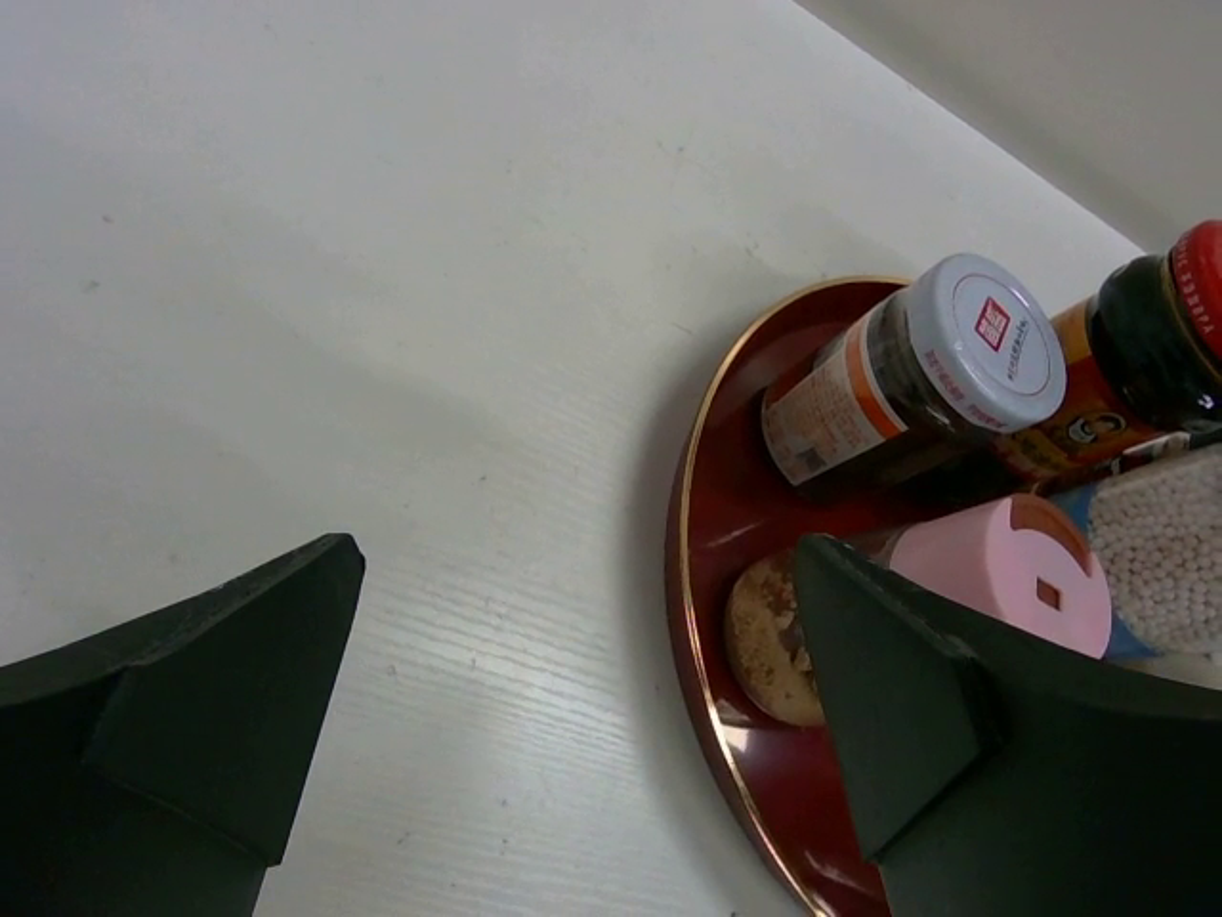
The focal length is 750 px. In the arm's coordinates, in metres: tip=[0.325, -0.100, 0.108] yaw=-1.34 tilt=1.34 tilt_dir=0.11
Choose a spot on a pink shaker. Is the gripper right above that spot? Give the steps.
Pink shaker: at (1007, 558)
Spot straight below the gripper: (440, 641)
Offset right in the image ≈ 0.110 m
Offset up in the image ≈ 0.009 m
Image right, in the arm's axes = (cos(yaw), sin(yaw)) = (cos(-1.34), sin(-1.34)) = (0.229, -0.973)
Image up, in the arm's axes = (-sin(yaw), cos(yaw)) = (0.973, 0.229)
Move = offset right × image right + offset up × image up = 0.110 × (0.229, -0.973) + 0.009 × (0.973, 0.229) = (0.034, -0.105) m
Goal = tip + move = (0.325, -0.100) + (0.034, -0.105) = (0.359, -0.205) m
Length of the move = √(0.034² + (-0.105)²) = 0.110 m
Lined up (within 0.02 m)? 0.110 ≥ 0.02, so no
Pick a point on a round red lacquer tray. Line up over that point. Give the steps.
Round red lacquer tray: at (736, 514)
Spot straight below the gripper: (440, 641)
Offset right in the image ≈ 0.109 m
Offset up in the image ≈ 0.057 m
Image right, in the arm's axes = (cos(yaw), sin(yaw)) = (cos(-1.34), sin(-1.34)) = (0.229, -0.973)
Image up, in the arm's axes = (-sin(yaw), cos(yaw)) = (0.973, 0.229)
Move = offset right × image right + offset up × image up = 0.109 × (0.229, -0.973) + 0.057 × (0.973, 0.229) = (0.080, -0.093) m
Goal = tip + move = (0.325, -0.100) + (0.080, -0.093) = (0.405, -0.193) m
Length of the move = √(0.080² + (-0.093)²) = 0.123 m
Lined up to begin with (within 0.02 m)? 0.123 ≥ 0.02, so no
